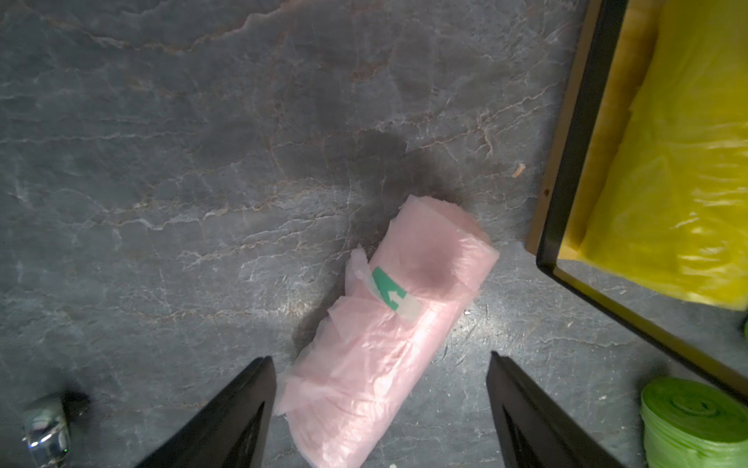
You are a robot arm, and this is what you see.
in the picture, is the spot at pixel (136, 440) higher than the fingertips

No.

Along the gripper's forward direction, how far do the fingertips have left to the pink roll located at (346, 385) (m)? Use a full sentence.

Projected onto the approach axis, the distance from the fingertips to the pink roll located at (346, 385) comes to 0.018 meters.

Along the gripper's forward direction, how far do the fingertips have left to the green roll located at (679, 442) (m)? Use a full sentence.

Projected onto the approach axis, the distance from the fingertips to the green roll located at (679, 442) comes to 0.035 meters.

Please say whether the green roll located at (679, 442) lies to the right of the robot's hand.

Yes

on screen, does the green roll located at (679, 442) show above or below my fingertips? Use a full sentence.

The green roll located at (679, 442) appears below the fingertips in the camera image.

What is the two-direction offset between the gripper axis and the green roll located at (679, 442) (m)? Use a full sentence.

In the gripper's own frame, pointing the fingers straight at the green roll located at (679, 442) calls for a shift of 0.208 meters to the right and 0.118 meters down.

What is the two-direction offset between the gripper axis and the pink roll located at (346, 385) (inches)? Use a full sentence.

Aligning the claw with the pink roll located at (346, 385) in the end effector's frame takes 0.6 inches to the left and 1.3 inches down.

